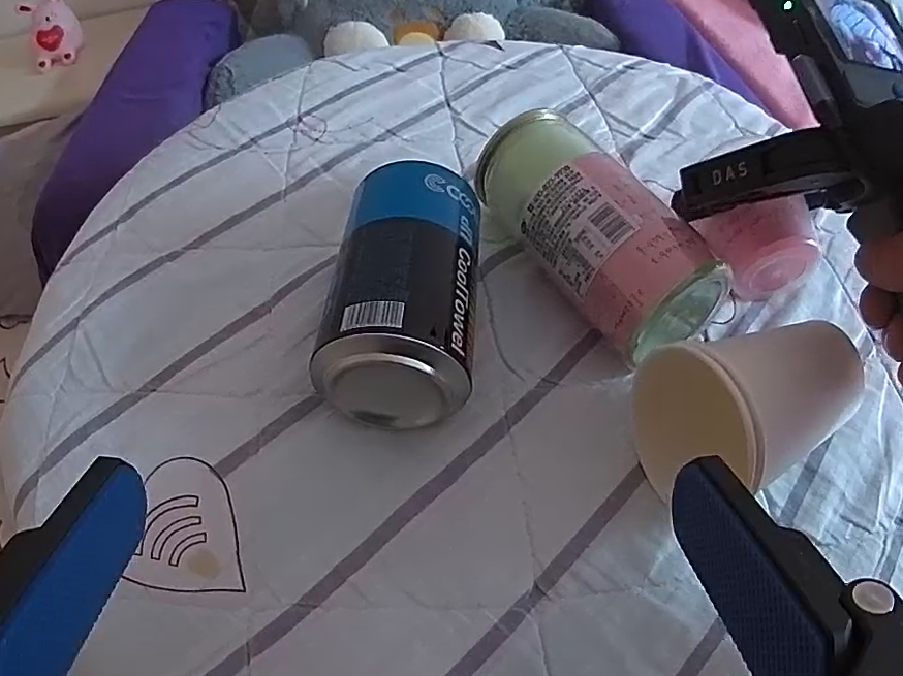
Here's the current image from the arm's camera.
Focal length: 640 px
Query: From this camera angle, which side of the cup @ (759,398) should you avoid searching to find the blue Cool Towel can @ (398,328): right or left?
Result: right
Query: Which way do you tap the blue Cool Towel can @ (398,328), left or right in this view, to open the gap between it and the cup @ (759,398)?
Result: left
